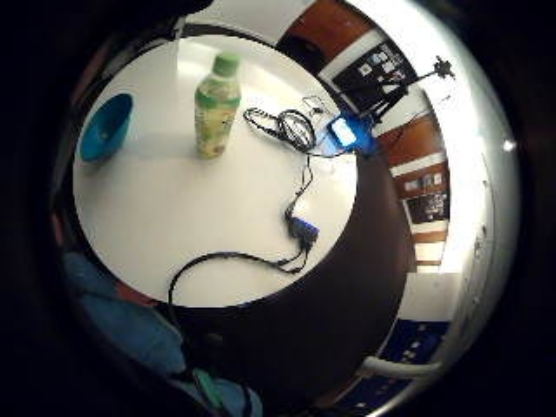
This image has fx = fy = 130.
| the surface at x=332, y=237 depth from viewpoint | 35 centimetres |
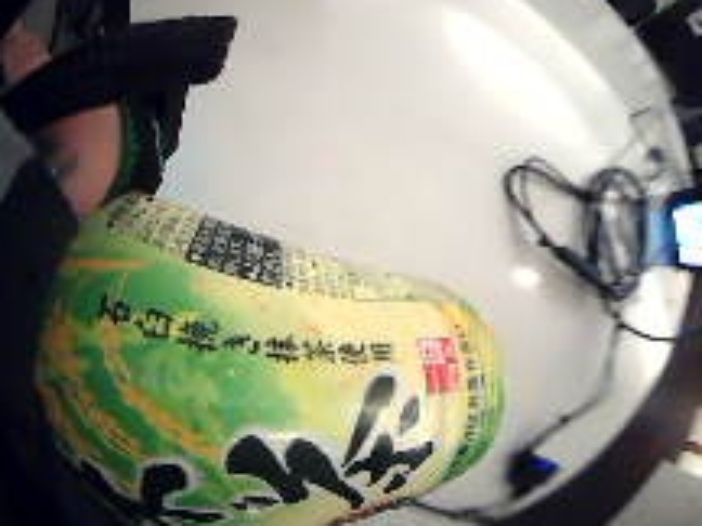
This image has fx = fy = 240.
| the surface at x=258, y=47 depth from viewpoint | 17 centimetres |
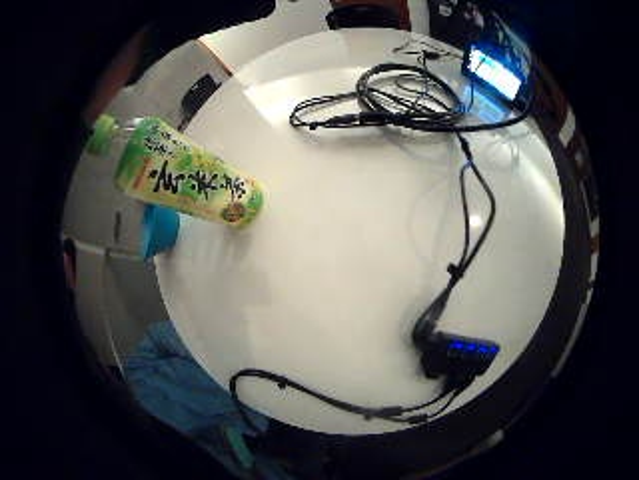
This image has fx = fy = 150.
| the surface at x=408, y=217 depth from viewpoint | 12 centimetres |
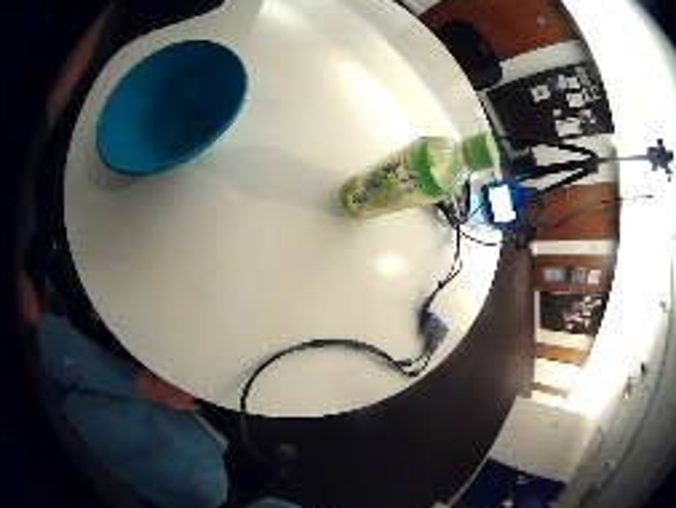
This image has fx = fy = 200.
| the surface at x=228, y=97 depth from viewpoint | 15 centimetres |
